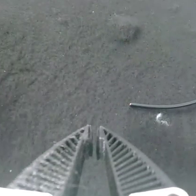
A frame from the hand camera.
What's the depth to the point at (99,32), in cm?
22 cm
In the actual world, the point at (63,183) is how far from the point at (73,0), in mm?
211 mm
